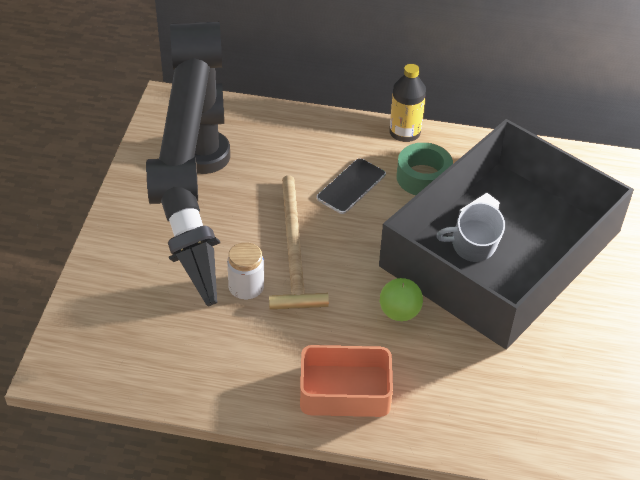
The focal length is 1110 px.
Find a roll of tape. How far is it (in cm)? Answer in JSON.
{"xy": [421, 157], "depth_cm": 233.3}
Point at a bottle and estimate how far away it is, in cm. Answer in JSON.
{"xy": [407, 105], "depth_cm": 232.1}
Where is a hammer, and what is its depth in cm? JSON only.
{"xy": [295, 259], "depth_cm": 212.8}
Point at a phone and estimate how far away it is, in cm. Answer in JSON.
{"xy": [351, 186], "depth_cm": 228.9}
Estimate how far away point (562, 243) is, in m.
2.203
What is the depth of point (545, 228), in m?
2.230
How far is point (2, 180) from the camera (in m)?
3.599
